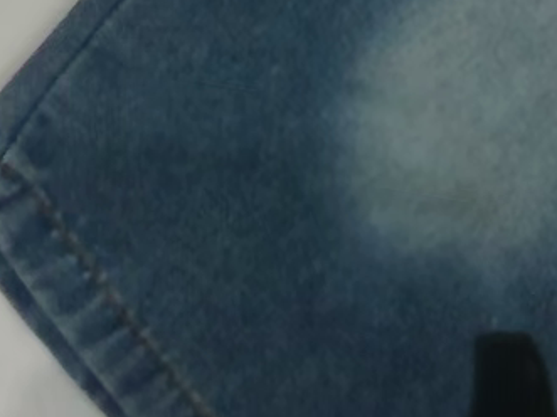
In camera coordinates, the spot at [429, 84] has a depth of 29.4 centimeters.
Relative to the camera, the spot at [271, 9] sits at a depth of 28.8 centimeters.
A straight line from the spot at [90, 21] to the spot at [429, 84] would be 9.6 centimeters long.
